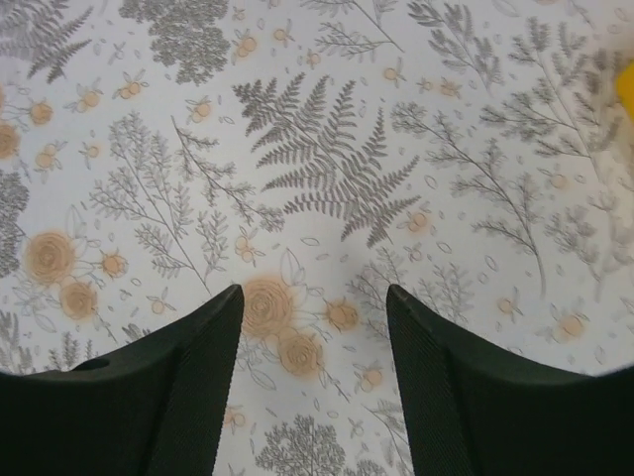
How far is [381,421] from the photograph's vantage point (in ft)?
0.837

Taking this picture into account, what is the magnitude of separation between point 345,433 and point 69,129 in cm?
30.7

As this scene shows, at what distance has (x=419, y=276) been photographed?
0.854 ft

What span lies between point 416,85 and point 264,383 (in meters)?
0.232

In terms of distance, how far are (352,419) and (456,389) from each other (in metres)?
0.208

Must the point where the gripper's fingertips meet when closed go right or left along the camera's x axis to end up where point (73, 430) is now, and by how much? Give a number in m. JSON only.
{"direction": "left", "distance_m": 0.031}

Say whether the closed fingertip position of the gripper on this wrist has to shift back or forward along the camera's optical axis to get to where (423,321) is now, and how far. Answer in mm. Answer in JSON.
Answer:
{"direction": "back", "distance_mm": 46}

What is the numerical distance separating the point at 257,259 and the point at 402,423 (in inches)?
5.78

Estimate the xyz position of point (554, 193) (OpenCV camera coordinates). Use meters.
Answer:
(0.156, -0.032, 0.255)

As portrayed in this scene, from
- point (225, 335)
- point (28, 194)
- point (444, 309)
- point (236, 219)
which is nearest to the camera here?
point (225, 335)

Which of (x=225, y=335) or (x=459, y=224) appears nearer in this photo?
(x=225, y=335)

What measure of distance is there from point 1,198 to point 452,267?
1.138 ft

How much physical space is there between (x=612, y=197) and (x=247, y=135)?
0.821 feet

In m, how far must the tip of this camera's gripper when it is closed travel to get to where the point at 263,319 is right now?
0.131

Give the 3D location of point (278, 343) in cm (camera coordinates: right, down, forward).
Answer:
(-2.7, 7.0, 26.8)

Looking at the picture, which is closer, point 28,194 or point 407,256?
point 407,256

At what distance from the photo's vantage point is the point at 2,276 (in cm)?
29.9

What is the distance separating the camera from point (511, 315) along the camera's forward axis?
251 mm

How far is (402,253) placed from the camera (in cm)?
26.3

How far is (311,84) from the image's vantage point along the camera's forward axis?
28.2 centimetres

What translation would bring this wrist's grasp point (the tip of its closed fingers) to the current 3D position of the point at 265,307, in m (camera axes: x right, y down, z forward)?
(-0.034, 0.026, 0.122)

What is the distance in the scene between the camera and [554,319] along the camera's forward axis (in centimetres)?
24.8

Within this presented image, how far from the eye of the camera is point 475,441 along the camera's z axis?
0.063m

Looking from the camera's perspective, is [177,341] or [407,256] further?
[407,256]

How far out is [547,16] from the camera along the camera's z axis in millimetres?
265

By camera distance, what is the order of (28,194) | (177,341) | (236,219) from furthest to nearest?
1. (28,194)
2. (236,219)
3. (177,341)

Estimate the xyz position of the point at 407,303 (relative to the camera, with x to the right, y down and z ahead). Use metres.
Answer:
(0.028, 0.019, 0.119)
